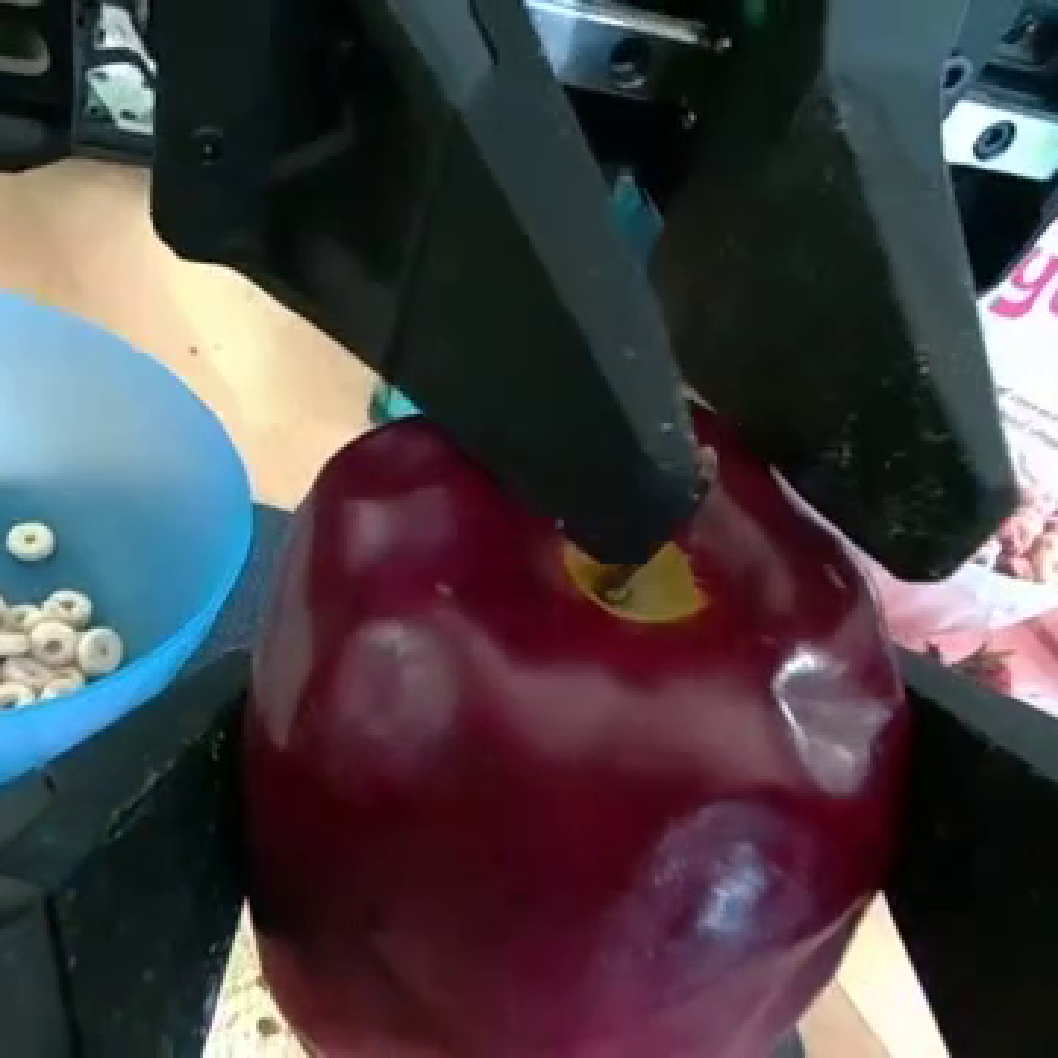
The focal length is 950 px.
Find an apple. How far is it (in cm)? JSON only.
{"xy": [571, 765], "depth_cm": 6.8}
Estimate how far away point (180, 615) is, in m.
0.28
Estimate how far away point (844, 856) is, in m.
0.07
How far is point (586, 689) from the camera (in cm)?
7.0
